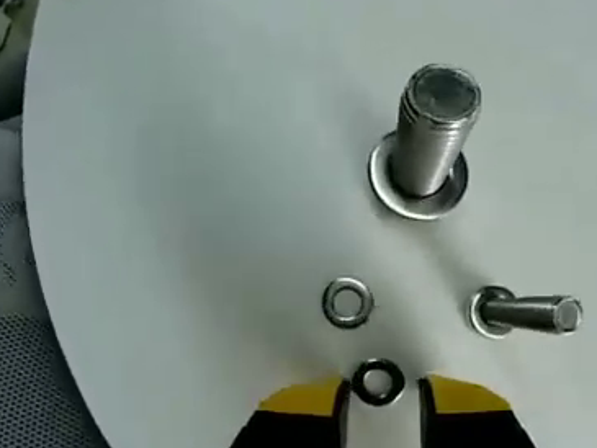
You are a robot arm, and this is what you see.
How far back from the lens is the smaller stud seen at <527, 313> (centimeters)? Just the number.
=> 7.5
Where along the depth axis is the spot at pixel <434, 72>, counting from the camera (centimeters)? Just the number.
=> 7.2
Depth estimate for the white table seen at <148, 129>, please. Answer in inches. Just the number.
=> 6.7
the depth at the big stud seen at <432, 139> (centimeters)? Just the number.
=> 8.0
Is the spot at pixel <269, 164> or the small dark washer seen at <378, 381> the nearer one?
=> small dark washer seen at <378, 381>
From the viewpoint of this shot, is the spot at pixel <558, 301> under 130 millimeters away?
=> Yes
